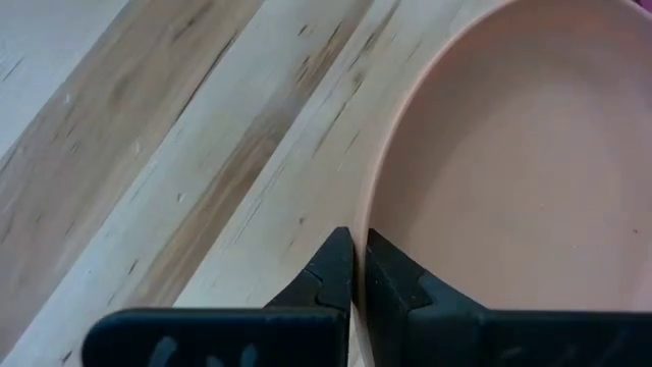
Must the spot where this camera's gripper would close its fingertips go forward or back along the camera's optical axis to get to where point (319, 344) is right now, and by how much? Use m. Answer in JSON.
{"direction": "back", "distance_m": 0.074}

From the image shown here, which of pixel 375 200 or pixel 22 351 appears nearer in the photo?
pixel 375 200

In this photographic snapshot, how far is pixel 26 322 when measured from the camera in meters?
0.133

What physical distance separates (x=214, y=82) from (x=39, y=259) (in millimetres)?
104

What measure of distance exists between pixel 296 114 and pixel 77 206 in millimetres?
104

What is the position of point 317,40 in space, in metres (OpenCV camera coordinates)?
(-0.005, -0.075, 0.169)

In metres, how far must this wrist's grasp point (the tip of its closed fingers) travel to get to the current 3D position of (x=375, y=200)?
0.016

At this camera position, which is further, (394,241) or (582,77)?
(582,77)

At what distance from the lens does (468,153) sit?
127mm

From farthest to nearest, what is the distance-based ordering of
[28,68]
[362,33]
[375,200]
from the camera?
[362,33] > [28,68] > [375,200]

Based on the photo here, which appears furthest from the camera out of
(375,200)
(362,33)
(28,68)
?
(362,33)

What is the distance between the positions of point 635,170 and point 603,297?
0.202 ft

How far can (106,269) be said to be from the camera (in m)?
0.142

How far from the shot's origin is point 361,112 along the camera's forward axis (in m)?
0.177

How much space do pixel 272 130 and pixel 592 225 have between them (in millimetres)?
157

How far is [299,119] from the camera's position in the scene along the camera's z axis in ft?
0.547

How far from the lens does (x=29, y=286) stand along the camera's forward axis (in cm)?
13.3

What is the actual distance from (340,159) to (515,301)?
103 mm

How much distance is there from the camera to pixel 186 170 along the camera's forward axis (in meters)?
0.151

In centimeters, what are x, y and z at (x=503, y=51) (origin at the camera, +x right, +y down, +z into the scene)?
(6.6, -5.0, 12.2)

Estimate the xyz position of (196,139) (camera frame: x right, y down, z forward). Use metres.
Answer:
(-0.061, -0.022, 0.152)

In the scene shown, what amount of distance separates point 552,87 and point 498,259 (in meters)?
0.075

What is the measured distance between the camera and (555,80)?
0.442ft

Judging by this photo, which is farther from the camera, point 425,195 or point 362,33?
point 362,33

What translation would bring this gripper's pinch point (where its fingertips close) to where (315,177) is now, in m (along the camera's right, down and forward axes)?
(-0.017, -0.023, 0.061)

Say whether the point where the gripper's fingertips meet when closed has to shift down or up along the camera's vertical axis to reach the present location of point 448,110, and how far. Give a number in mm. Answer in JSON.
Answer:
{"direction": "up", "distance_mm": 47}

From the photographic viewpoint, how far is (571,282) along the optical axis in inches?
5.87
